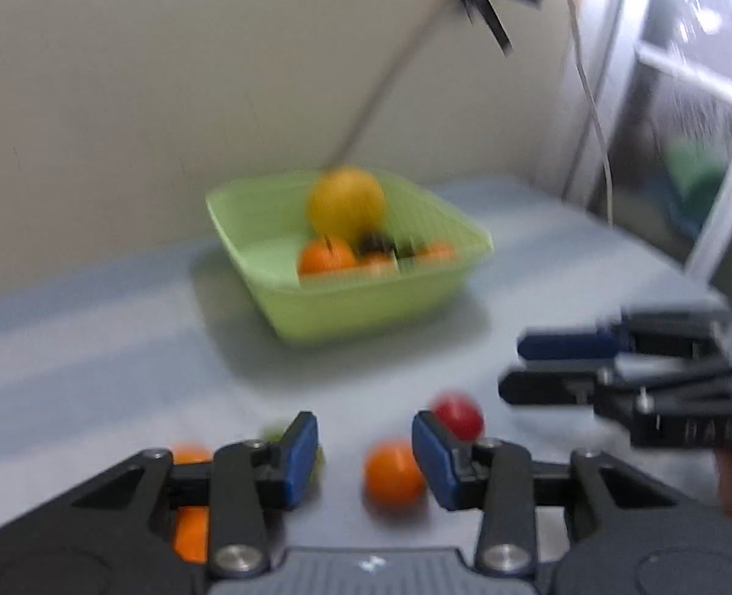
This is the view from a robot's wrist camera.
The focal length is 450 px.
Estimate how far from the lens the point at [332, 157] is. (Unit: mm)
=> It's about 427 mm away.
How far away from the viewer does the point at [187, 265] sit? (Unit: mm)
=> 332 mm, roughly.
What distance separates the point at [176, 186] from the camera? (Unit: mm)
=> 342 mm from the camera.
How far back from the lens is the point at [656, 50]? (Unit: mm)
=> Its depth is about 482 mm.
